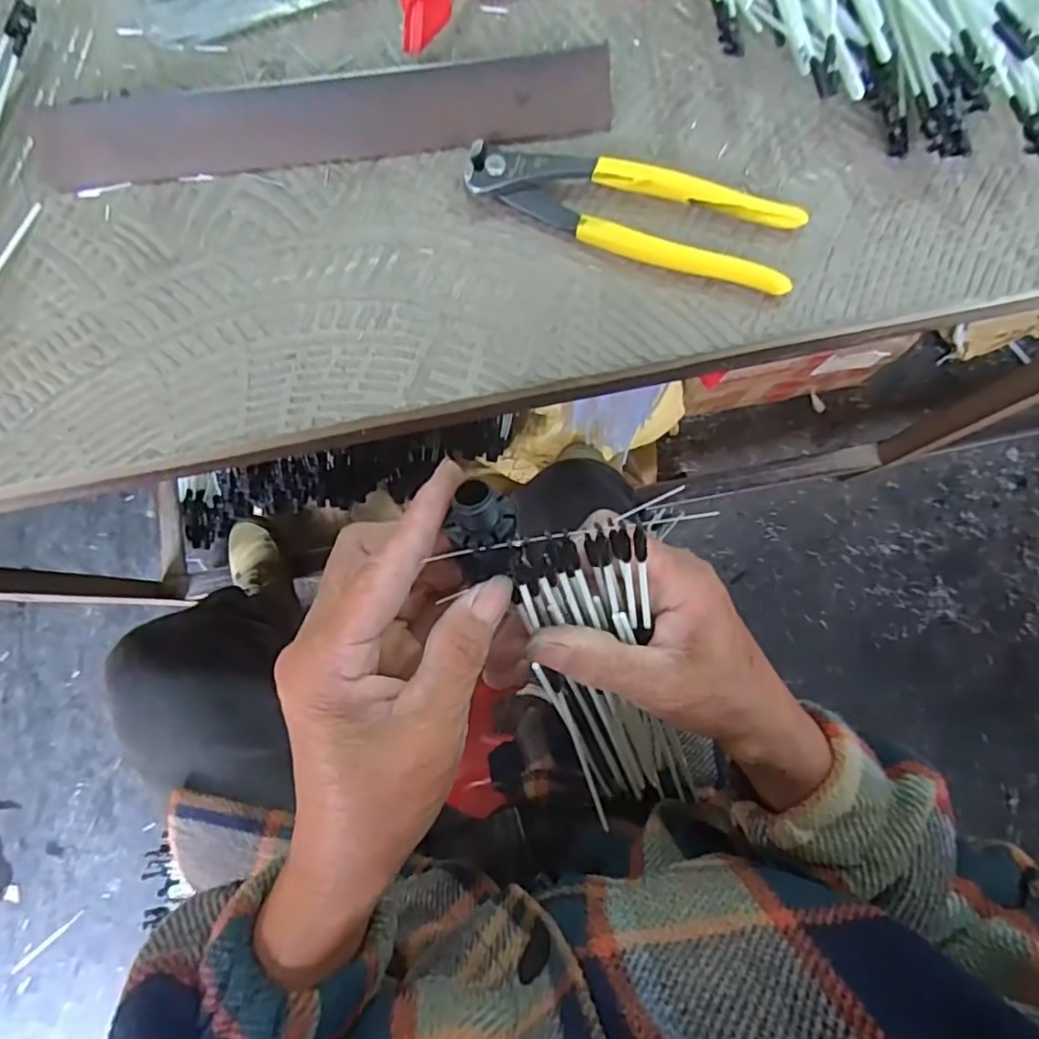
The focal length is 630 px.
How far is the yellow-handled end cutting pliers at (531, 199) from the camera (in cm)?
31.1
